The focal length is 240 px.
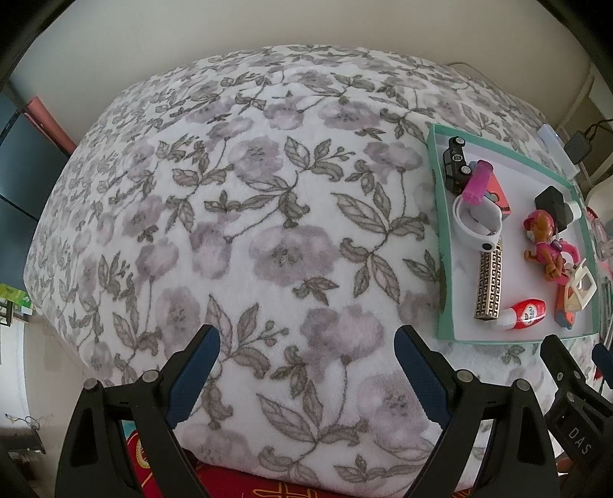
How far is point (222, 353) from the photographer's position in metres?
0.188

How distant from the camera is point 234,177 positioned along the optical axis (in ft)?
0.799

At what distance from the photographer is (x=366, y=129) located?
9.74 inches

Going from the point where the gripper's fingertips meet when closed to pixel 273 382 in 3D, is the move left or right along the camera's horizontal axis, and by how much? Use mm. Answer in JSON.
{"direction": "left", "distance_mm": 26}

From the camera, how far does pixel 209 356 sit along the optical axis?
0.314ft

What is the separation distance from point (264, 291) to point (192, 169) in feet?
0.616

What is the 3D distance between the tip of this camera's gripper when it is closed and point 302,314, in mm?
62

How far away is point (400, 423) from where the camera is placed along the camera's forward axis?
152 millimetres

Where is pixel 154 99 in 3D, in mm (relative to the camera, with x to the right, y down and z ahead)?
(-349, -379, 360)

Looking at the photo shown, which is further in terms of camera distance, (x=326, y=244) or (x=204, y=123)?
(x=204, y=123)

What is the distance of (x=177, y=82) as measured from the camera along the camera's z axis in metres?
0.367

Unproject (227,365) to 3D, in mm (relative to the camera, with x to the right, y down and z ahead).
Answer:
(-68, 89, 184)

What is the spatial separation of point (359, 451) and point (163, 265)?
262mm

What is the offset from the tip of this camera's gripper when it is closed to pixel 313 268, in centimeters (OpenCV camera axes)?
(0.8, -3.0, 7.3)

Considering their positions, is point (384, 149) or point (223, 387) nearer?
point (223, 387)

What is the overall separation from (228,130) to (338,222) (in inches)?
8.08

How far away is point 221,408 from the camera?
0.171m

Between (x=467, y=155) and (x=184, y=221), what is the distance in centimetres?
35.0

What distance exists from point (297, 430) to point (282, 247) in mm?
163

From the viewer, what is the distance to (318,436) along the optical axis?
0.157m

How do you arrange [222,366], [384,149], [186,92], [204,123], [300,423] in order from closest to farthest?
[300,423] < [222,366] < [384,149] < [204,123] < [186,92]

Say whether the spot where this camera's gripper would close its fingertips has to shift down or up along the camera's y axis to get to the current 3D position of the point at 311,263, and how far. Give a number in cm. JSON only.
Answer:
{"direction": "up", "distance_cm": 3.5}

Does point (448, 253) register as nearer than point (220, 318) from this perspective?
Yes

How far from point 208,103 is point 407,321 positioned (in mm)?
425

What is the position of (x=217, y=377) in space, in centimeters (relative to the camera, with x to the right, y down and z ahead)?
(-7.8, 10.1, 18.1)

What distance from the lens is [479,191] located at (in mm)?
161

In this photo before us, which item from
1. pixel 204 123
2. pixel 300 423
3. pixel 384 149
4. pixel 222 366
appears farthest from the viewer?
pixel 204 123
